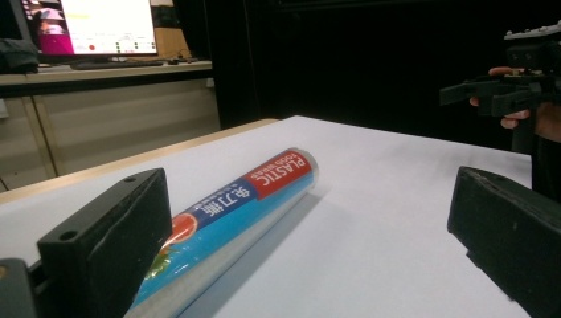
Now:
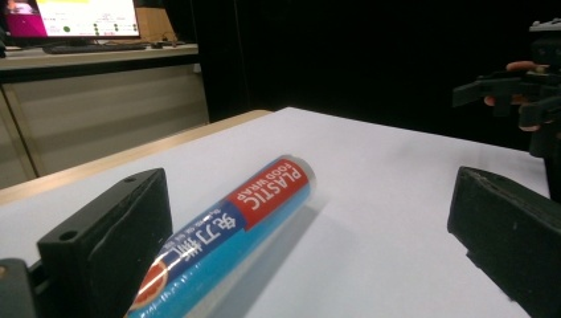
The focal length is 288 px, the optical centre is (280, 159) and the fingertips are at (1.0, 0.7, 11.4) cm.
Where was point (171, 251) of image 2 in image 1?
[199, 209]
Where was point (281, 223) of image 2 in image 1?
[287, 200]
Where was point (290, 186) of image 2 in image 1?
[295, 171]
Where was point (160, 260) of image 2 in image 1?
[191, 215]
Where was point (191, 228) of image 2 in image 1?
[214, 196]
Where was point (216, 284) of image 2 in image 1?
[235, 237]
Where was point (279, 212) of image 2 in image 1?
[286, 191]
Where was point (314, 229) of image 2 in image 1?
[317, 211]
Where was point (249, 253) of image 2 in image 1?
[261, 218]
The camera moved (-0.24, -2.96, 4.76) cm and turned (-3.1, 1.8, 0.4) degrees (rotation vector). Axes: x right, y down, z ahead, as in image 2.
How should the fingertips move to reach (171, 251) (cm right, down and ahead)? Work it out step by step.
Same point in image 1: (199, 209)
Lens distortion: small
With the camera's turn undone = (199, 209) rotated by (3.1, -1.8, -0.4) degrees = (190, 194)
Shift in y = 194 - 251 = -57 px
Pixels from centre = 194 - 159 = 35 px
Depth = (focal length × move down - pixels from centre × move ahead) / shift = (288 × (-2.96) - 35 × 4.76) / (-57) = (-852.48 - 166.6) / (-57) = -1019.08 / (-57) = 17.9 cm
Right of the camera = (x - centre x) × depth / focal length = (171 - 280) × 17.9 / 288 = -6.8 cm
Down from the camera = (y - centre y) × depth / focal length = (251 - 159) × 17.9 / 288 = 5.7 cm
From the fingertips = (right, down, depth) - fingertips = (-6.8, 5.7, 17.9) - (1.0, 0.7, 11.4) = (-7.8, 5.0, 6.5) cm
Between the fingers? no
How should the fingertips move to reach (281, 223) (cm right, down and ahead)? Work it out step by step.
Same point in image 1: (287, 200)
Lens distortion: small
With the camera's turn undone = (287, 200) rotated by (3.1, -1.8, -0.4) degrees = (278, 184)
Shift in y = 184 - 223 = -39 px
Pixels from centre = 184 - 159 = 25 px
Depth = (focal length × move down - pixels from centre × move ahead) / shift = (288 × (-2.96) - 25 × 4.76) / (-39) = (-852.48 - 119) / (-39) = -971.48 / (-39) = 24.9 cm
Right of the camera = (x - centre x) × depth / focal length = (281 - 280) × 24.9 / 288 = 0.1 cm
Down from the camera = (y - centre y) × depth / focal length = (223 - 159) × 24.9 / 288 = 5.5 cm
From the fingertips = (right, down, depth) - fingertips = (0.1, 5.5, 24.9) - (1.0, 0.7, 11.4) = (-0.9, 4.8, 13.5) cm
Between the fingers? no
